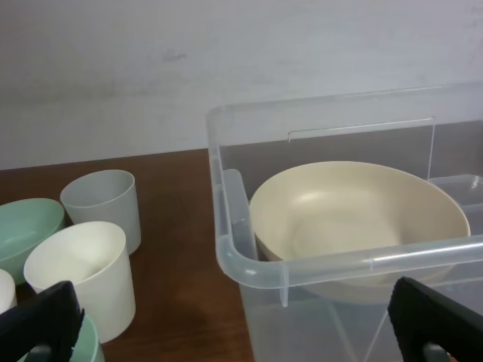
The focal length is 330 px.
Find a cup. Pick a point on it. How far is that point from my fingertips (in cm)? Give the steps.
Where the fingertips would meet: pixel (235, 297), depth ≈ 9.5 cm
Cup: pixel (100, 205), depth ≈ 32.0 cm
Ahead = object depth − fingertip depth = 32.0 − 9.5 = 22.5 cm
Right of the fingertips ≈ -13.6 cm
Down from the fingertips ≈ -1.0 cm
Distance = √(ahead² + right² + down²) = √(22.5² + (-13.6)² + (-1.0)²) = 26.3 cm
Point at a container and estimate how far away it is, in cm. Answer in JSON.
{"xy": [444, 132], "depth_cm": 42.3}
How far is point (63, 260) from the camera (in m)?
0.282
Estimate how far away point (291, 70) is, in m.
0.569
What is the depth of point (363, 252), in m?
0.158
